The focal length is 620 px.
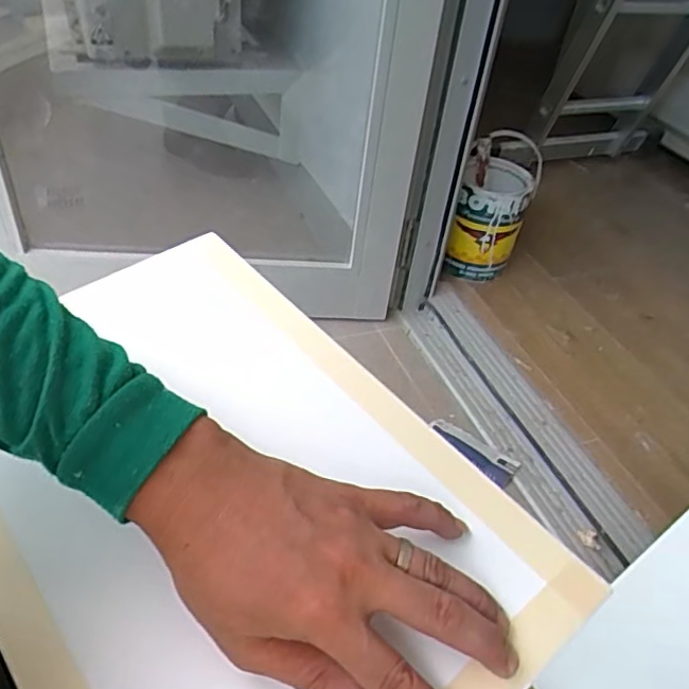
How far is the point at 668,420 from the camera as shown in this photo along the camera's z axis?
1.028 metres

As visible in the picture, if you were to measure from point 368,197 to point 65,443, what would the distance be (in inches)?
32.47

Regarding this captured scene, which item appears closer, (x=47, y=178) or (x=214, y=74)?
(x=214, y=74)

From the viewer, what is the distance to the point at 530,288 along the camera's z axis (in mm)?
1291

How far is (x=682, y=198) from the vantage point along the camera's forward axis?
150.6 cm

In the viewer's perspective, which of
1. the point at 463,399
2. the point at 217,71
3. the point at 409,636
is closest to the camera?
the point at 409,636

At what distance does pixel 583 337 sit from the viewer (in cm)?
113.9

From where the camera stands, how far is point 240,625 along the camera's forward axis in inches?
10.61

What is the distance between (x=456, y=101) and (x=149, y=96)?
69.8cm

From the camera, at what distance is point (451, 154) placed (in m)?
1.001

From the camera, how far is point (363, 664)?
0.268 m

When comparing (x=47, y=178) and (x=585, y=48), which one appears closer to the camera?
(x=585, y=48)

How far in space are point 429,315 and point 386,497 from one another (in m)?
0.901

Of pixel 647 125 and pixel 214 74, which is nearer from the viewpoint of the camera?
pixel 214 74

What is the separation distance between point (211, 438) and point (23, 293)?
0.383ft

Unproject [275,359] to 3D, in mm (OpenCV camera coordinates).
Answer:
(-49, 11, 436)

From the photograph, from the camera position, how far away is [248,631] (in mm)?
270

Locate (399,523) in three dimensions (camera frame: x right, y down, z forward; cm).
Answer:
(2.9, 9.3, 32.3)

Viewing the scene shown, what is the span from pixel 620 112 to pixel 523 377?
868mm

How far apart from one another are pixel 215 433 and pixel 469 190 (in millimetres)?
922

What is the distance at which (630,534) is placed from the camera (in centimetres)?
84.4

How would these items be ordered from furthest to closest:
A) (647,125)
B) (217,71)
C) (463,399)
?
(647,125), (217,71), (463,399)

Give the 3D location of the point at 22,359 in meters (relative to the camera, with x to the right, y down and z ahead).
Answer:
(-0.151, 0.007, 0.290)
